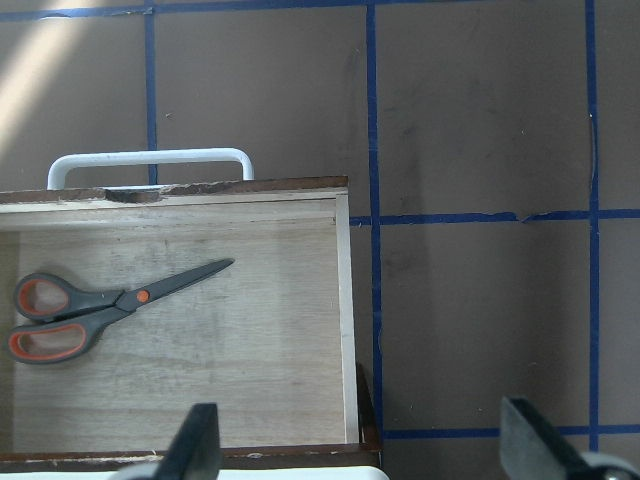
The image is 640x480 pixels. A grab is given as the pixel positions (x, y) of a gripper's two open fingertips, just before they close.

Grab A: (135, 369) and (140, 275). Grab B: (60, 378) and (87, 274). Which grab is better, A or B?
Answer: B

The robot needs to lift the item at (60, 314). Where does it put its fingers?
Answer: [[67, 375], [88, 275]]

